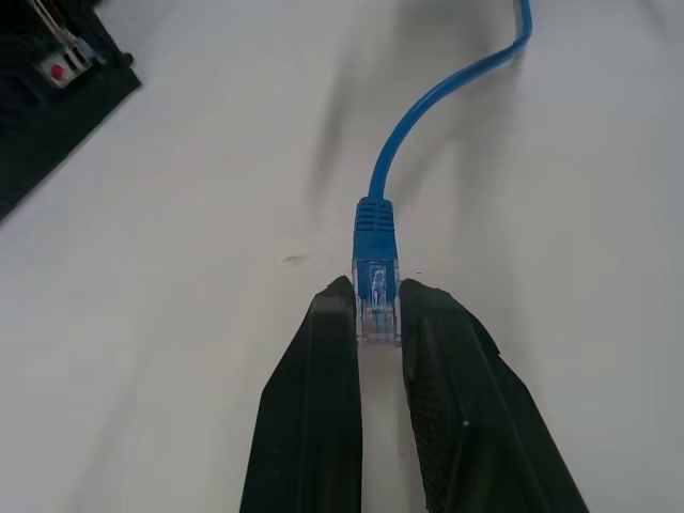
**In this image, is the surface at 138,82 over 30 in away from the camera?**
no

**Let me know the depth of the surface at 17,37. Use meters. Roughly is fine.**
0.24 m

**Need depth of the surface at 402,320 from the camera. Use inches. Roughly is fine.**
3 in

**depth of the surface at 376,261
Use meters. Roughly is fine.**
0.10 m

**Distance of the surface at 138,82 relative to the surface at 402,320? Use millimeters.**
311 mm

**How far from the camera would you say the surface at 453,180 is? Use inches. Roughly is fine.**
6 in

